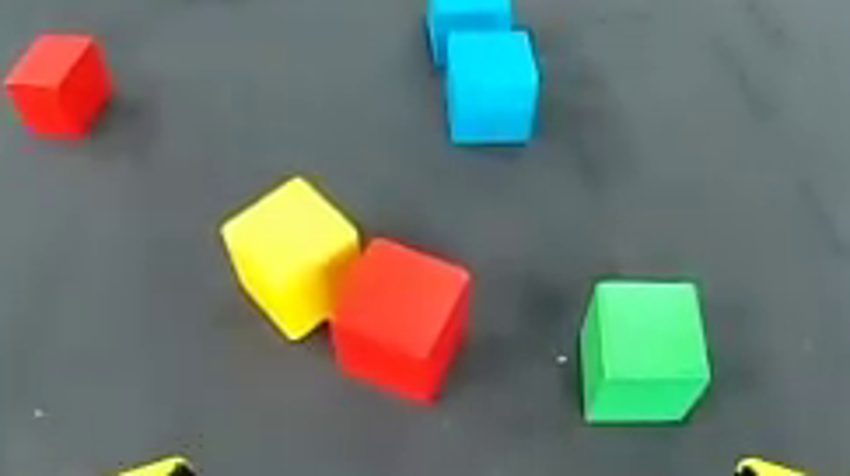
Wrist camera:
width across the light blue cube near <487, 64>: 32 mm.
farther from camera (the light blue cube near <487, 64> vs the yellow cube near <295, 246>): The light blue cube.
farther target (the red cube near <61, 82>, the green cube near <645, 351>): The red cube.
